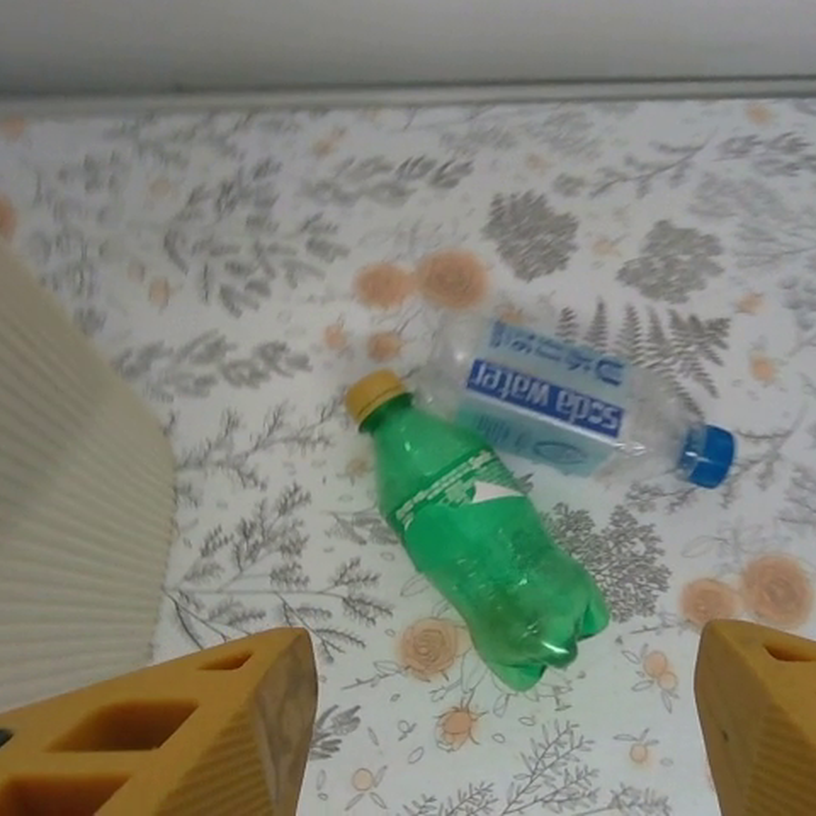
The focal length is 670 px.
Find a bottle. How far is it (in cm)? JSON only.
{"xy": [459, 514], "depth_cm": 29.2}
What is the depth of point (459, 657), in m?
0.33
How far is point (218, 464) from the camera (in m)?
0.34
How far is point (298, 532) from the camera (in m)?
0.34
